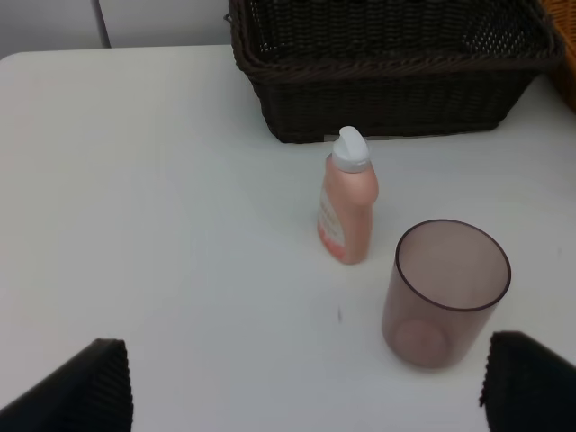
- the point at (x=178, y=196) observed depth: 512 mm
- the point at (x=230, y=102) observed depth: 603 mm
- the point at (x=346, y=206) observed depth: 416 mm
